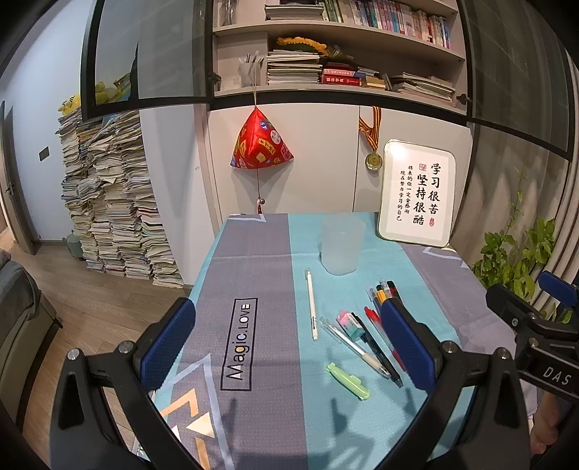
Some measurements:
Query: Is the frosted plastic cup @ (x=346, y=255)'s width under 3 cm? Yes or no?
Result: No.
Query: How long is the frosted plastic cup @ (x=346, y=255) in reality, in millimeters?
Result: 112
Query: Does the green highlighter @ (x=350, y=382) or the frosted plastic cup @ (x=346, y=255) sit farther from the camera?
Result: frosted plastic cup
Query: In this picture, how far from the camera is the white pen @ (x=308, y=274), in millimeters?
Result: 400
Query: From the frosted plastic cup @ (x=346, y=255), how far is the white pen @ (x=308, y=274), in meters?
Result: 0.078
